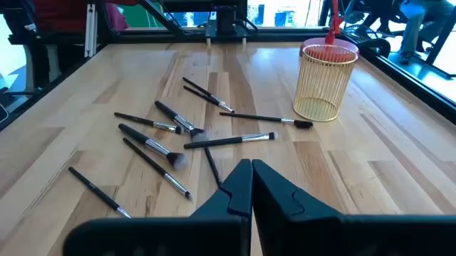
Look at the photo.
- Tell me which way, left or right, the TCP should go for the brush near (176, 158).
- Left
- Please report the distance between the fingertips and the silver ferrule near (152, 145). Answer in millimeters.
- Approx. 235 mm
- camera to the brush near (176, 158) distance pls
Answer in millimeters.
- Approx. 287 mm
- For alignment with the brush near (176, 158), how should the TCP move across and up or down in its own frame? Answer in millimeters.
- Left by 82 mm, then down by 80 mm
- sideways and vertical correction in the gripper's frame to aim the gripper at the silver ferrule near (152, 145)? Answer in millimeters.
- Left by 120 mm, then down by 75 mm
